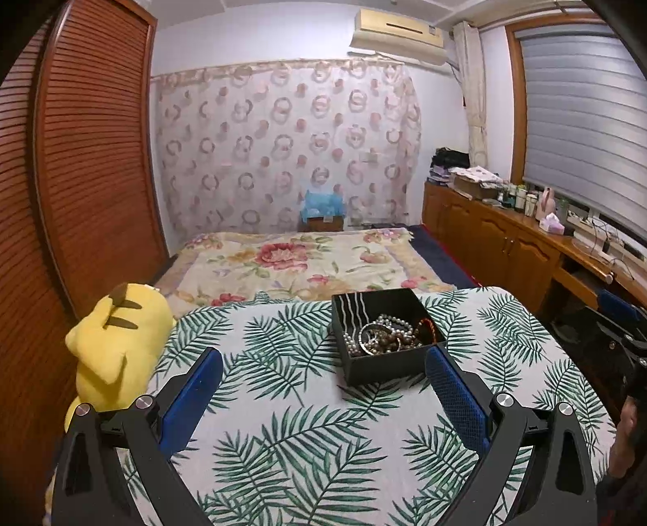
(1) camera to point column 309, row 427 distance pls
(in millimetres) Just the number.
Solution: 236
(2) hey which is further back, point column 195, row 239 or point column 120, row 328
Solution: point column 195, row 239
(3) depth from camera for point column 533, row 310
(in millimetres) Just the number.
Solution: 1063
(4) how far behind point column 173, row 430, depth-wise, is point column 440, row 220 (millimetres)? Just the number.
Solution: 1977
(5) How far back from the lens is point column 311, row 192 (millimetres)? Just the number.
Solution: 2138
(6) Q: distance between point column 311, row 192 and point column 309, row 427 (millimetres)? Just the number.
Solution: 2062
(7) Tell me how far it is between point column 195, row 239 and point column 120, row 328. (in millimetres) Just the number.
Solution: 1002
